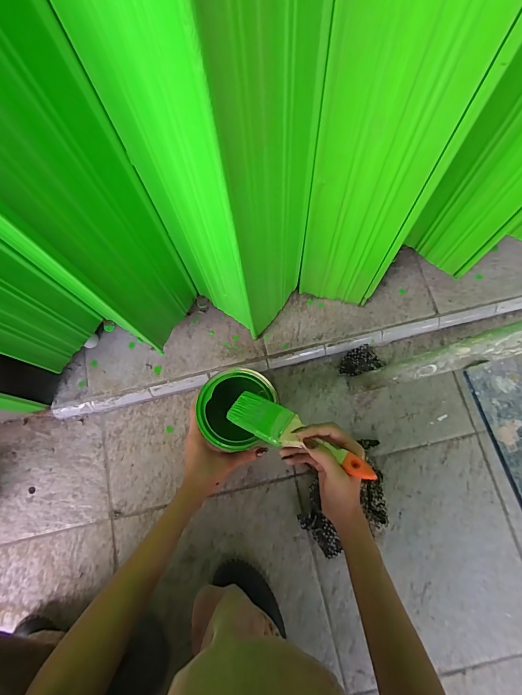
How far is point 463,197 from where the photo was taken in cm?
45.6

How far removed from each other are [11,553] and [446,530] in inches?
26.03

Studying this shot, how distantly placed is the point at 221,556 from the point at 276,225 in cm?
48.2

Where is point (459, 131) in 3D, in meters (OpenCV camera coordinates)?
(0.151, -0.165, 0.277)

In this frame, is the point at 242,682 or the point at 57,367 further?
the point at 57,367

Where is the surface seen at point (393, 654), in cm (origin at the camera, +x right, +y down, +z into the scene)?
(13.0, 30.2, 35.7)

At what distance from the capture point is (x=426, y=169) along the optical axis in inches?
12.55

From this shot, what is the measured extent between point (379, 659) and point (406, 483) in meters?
0.250

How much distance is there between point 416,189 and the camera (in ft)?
1.123

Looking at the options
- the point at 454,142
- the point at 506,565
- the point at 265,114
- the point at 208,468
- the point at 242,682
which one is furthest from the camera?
the point at 506,565

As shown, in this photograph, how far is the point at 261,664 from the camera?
20.5 centimetres

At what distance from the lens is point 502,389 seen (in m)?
0.360

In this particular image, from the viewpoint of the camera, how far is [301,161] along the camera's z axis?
1.077 ft

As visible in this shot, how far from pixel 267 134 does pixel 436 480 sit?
1.772ft

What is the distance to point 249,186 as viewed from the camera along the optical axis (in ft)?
0.946

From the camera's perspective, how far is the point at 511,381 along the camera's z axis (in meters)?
0.360

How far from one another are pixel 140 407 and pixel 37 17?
19.92 inches

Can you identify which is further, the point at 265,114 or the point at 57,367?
the point at 57,367

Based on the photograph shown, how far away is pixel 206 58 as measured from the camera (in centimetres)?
17.9

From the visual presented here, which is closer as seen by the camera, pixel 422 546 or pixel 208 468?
pixel 208 468

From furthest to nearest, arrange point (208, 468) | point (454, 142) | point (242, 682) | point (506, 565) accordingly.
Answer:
1. point (506, 565)
2. point (208, 468)
3. point (454, 142)
4. point (242, 682)

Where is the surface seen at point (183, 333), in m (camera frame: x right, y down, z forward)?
(-0.132, -0.023, 0.618)

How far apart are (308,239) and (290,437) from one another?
9.75 inches
